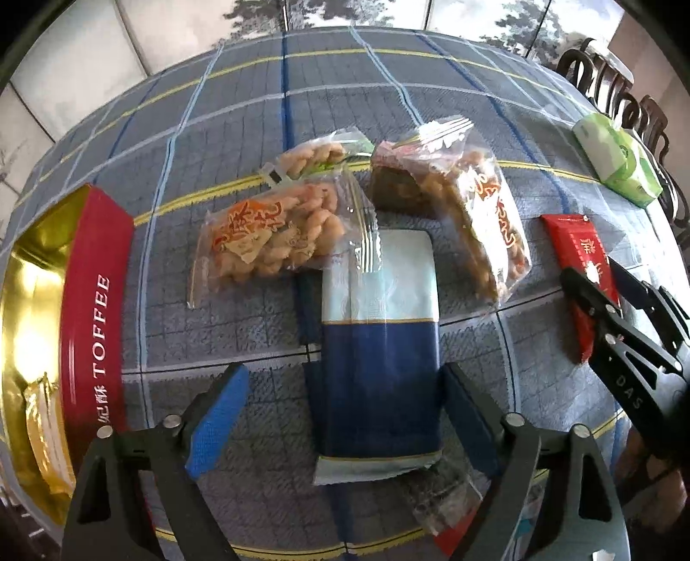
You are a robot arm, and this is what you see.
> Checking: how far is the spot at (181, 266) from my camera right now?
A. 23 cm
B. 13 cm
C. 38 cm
B
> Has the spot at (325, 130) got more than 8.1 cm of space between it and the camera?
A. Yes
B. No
A
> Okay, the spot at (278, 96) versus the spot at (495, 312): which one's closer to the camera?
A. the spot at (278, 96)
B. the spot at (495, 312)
B
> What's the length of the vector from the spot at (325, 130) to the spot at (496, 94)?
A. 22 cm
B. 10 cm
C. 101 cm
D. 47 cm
A
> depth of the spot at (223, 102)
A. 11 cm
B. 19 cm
B
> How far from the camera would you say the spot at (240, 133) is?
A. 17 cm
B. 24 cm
A
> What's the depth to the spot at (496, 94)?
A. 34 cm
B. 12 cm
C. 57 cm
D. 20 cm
D
